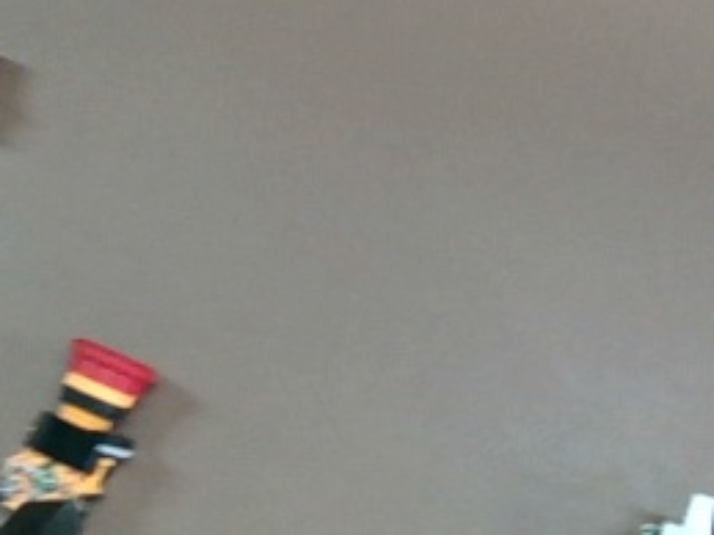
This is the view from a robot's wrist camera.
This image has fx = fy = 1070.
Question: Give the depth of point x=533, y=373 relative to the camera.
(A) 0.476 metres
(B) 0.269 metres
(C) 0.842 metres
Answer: A

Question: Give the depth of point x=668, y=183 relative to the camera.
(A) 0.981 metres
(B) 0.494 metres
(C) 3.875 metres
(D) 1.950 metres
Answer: B

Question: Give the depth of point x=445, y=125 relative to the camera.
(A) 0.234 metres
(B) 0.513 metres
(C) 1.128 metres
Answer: B

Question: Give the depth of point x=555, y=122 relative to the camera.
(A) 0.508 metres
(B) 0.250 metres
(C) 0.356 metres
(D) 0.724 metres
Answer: A

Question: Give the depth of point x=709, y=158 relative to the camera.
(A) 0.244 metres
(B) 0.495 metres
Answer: B

